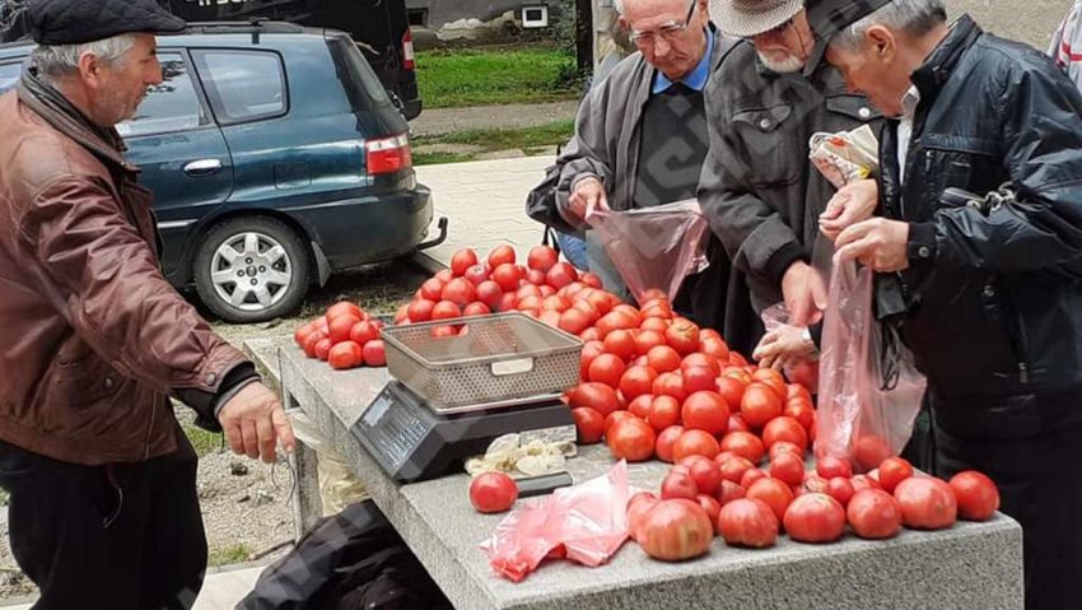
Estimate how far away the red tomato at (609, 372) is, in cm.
311.1
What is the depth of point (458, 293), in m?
3.857
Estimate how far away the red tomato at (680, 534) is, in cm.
233.4
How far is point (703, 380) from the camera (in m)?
2.932
